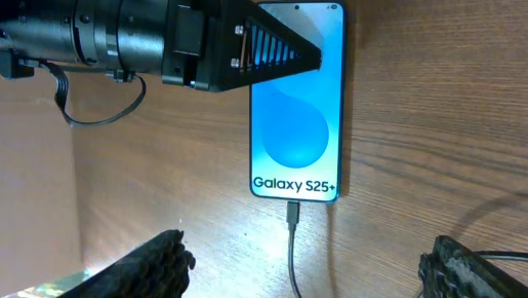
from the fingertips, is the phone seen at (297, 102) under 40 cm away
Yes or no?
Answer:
yes
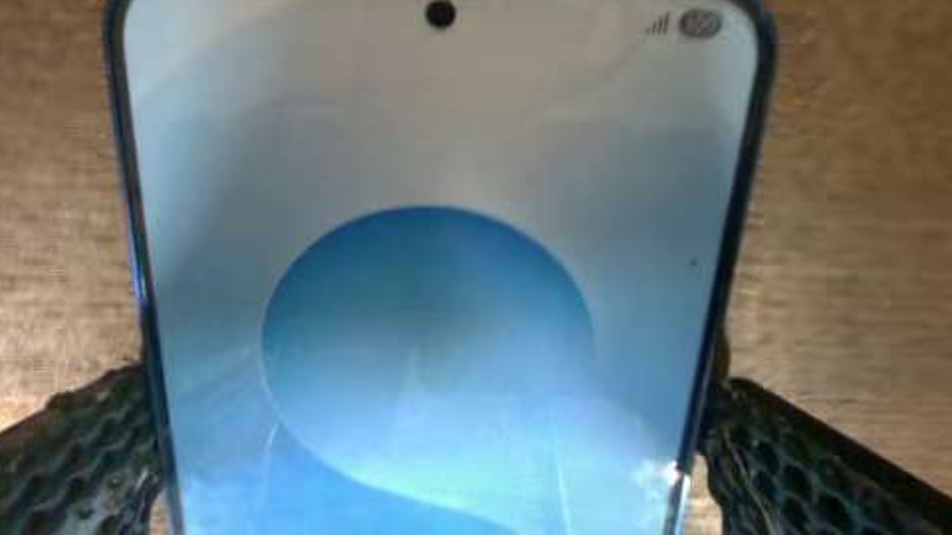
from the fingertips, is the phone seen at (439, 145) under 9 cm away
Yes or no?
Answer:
yes
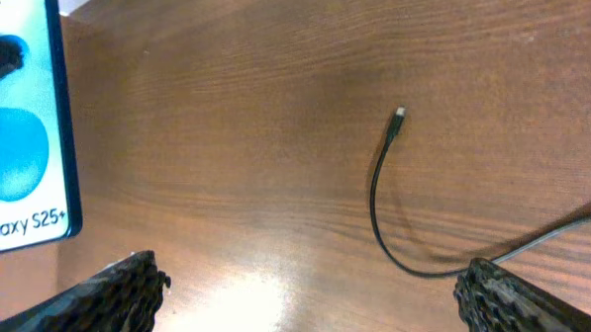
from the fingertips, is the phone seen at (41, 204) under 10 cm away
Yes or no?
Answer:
no
